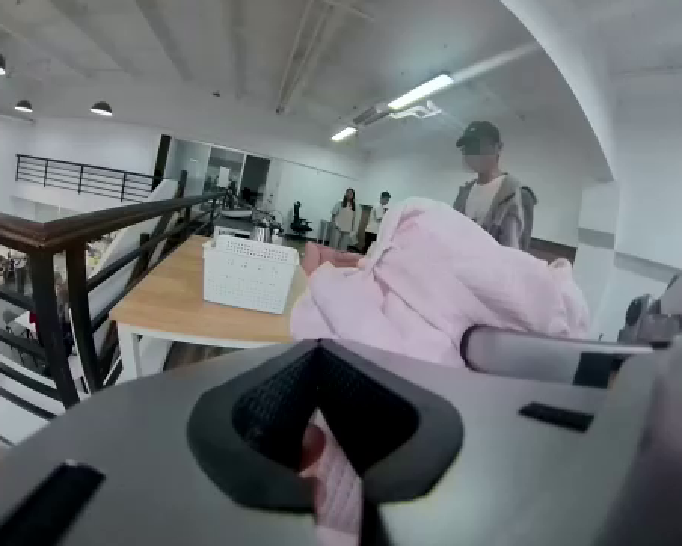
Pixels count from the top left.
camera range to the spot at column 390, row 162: 5.264 meters.
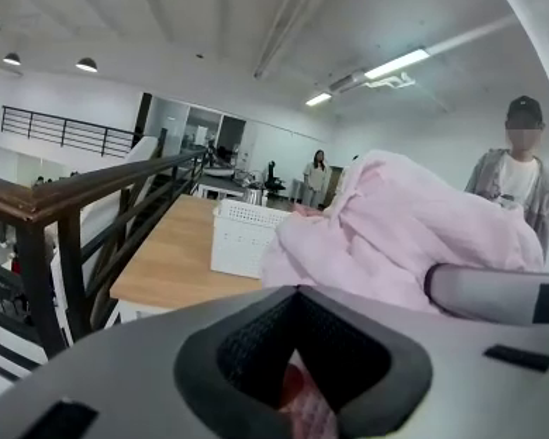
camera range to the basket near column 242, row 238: 0.714 meters.
